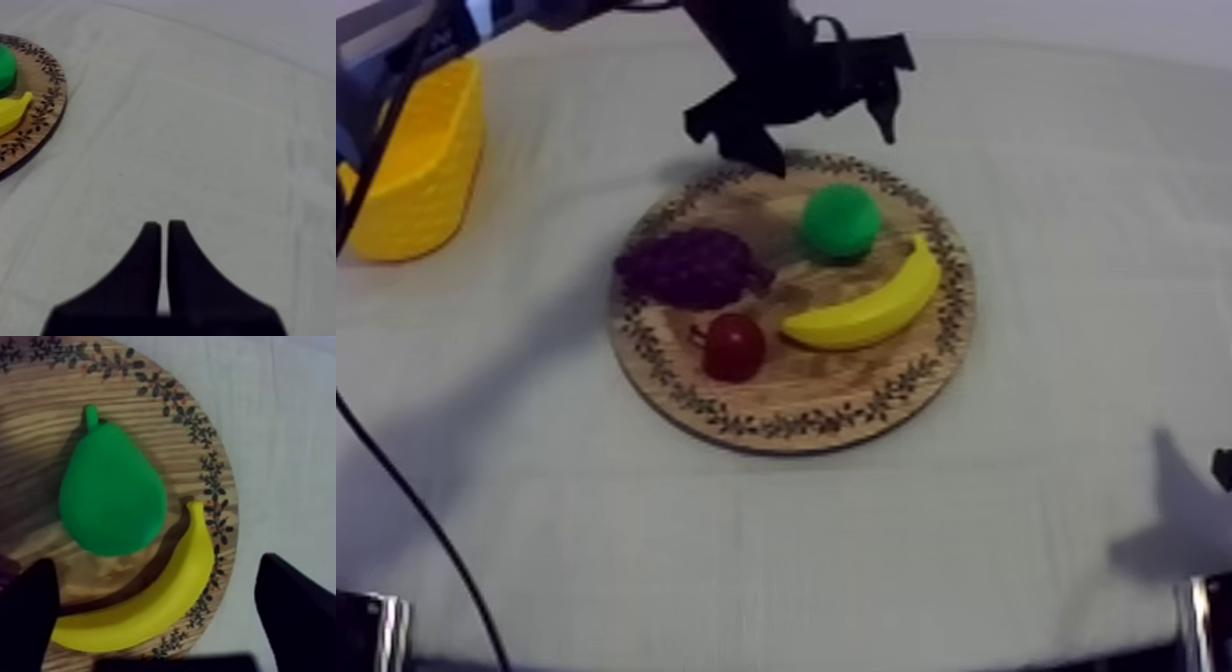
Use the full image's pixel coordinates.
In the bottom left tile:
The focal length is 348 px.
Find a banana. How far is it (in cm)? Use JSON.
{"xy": [148, 605], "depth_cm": 25.9}
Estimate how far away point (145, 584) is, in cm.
29.0
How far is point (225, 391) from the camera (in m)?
0.29
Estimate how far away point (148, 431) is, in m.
0.26
